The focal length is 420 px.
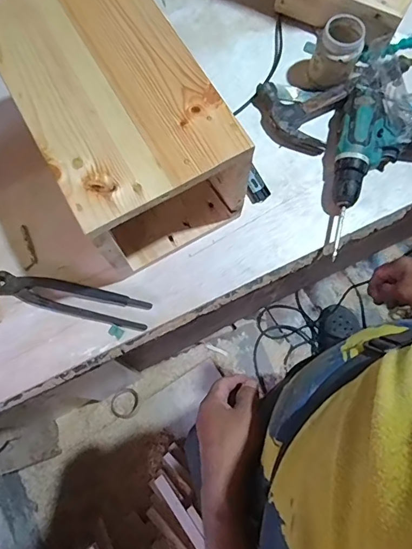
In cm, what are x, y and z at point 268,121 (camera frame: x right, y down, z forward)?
(9.7, -23.9, 64.4)

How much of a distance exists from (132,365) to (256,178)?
839mm

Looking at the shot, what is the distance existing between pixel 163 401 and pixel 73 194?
38.78 inches

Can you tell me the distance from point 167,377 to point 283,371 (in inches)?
14.36

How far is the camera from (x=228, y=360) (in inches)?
52.31

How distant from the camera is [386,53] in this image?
2.090 ft

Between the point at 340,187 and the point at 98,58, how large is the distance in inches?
14.12

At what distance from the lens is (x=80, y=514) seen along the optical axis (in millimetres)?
1119

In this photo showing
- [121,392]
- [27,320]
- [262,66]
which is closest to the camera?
[27,320]

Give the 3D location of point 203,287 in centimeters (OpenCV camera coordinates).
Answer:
(-0.4, 1.8, 59.0)

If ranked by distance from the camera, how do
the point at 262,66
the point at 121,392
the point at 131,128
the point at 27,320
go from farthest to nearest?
the point at 121,392, the point at 262,66, the point at 27,320, the point at 131,128

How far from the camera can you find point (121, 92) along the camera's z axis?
429 millimetres

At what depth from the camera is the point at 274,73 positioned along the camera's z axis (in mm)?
678

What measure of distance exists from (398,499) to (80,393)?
113.1 cm

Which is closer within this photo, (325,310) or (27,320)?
(27,320)

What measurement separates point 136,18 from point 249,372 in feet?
3.554

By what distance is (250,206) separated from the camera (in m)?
0.613

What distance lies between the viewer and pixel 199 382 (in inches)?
50.97

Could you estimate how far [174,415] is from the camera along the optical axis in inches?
49.38

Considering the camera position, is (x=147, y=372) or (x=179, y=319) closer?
(x=179, y=319)

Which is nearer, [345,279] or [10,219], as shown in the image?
[10,219]

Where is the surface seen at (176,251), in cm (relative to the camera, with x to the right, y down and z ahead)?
(-4.2, -3.3, 59.7)

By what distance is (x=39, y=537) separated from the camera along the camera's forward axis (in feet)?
3.432
